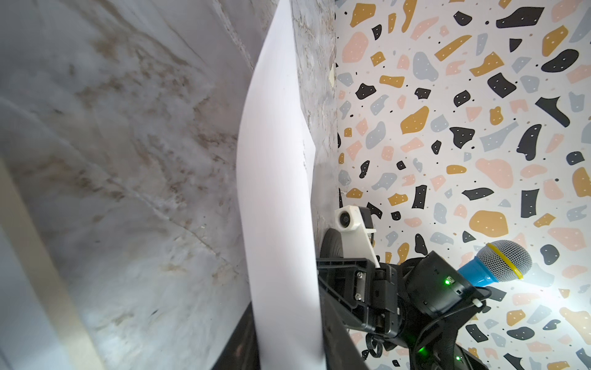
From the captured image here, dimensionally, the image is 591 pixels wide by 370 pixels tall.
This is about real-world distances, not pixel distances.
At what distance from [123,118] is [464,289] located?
1.101ft

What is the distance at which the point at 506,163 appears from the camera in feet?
1.345

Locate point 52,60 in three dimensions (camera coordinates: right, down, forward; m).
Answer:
(-0.095, -0.050, 0.083)

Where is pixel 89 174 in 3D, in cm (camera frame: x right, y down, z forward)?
(-9.0, -0.9, 9.3)

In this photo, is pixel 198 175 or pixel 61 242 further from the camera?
pixel 198 175

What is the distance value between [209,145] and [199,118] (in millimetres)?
18

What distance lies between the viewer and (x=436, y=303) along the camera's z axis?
9.46 inches

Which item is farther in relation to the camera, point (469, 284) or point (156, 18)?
point (469, 284)

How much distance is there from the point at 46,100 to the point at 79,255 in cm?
6.0

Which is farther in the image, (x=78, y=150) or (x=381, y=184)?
(x=381, y=184)

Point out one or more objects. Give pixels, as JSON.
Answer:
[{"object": "paper", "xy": [278, 192]}]

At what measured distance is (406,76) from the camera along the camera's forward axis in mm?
446

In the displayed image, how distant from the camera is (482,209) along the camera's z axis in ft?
1.443

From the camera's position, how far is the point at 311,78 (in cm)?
31.8

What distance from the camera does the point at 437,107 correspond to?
0.436 metres

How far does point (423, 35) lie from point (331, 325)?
55.0cm

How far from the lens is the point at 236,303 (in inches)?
7.04

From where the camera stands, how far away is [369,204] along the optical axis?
0.530 m
